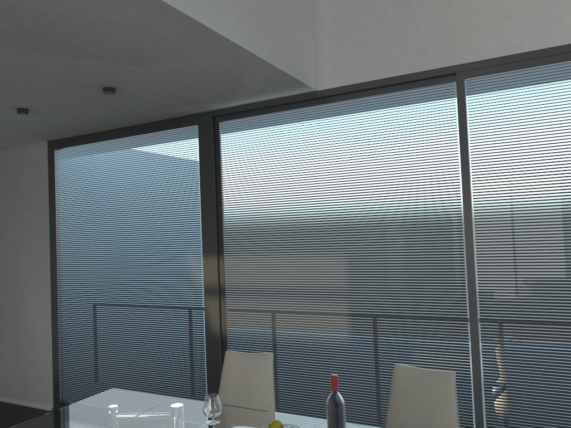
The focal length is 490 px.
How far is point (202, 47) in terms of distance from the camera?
8.93 feet

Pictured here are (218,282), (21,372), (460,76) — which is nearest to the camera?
(460,76)

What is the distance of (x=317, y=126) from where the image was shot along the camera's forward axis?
3.67 metres

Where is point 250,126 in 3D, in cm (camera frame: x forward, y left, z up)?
(390, 27, 69)

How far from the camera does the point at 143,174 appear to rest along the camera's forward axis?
442cm

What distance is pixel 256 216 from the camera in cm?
390

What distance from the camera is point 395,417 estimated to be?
2.47 metres

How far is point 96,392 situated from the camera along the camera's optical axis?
15.2ft

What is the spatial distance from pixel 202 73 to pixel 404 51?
4.47ft

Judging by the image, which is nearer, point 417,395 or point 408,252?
point 417,395

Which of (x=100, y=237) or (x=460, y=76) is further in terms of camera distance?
(x=100, y=237)

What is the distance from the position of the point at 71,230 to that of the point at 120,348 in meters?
1.26

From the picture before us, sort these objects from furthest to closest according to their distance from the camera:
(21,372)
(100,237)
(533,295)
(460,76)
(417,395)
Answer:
(21,372)
(100,237)
(460,76)
(533,295)
(417,395)

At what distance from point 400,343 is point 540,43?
2070 mm

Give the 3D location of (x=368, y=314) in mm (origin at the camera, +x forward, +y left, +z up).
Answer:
(3438, -580, -696)

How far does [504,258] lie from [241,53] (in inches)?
78.9

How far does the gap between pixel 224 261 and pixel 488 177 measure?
6.79 ft

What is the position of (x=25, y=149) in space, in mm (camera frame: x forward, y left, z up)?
(5188, 2729, 682)

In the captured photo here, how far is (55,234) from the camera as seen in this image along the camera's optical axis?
4.95 m

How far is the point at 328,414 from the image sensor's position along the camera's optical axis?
203 cm

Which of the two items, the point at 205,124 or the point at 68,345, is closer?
the point at 205,124

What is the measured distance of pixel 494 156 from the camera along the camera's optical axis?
121 inches

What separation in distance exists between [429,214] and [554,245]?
2.47 ft
